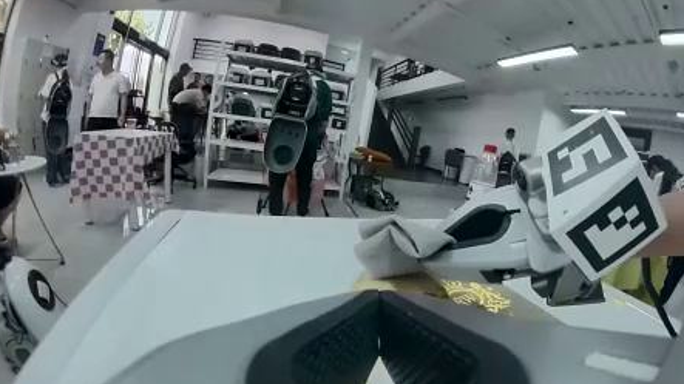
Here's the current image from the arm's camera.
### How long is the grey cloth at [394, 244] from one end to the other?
Around 3.7 inches, longest side.

